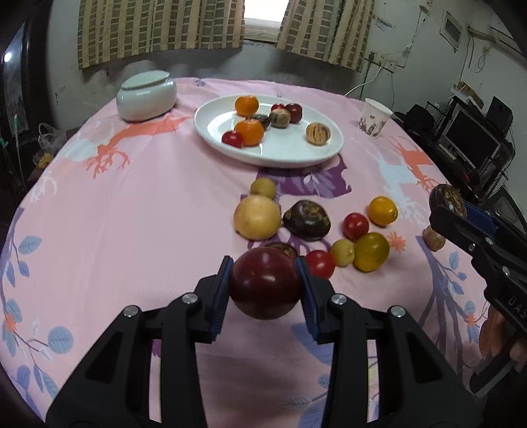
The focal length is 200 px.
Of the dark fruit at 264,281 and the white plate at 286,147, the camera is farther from the white plate.
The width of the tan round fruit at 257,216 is 4.5 centimeters.
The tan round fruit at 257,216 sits 18.6 centimeters from the camera.
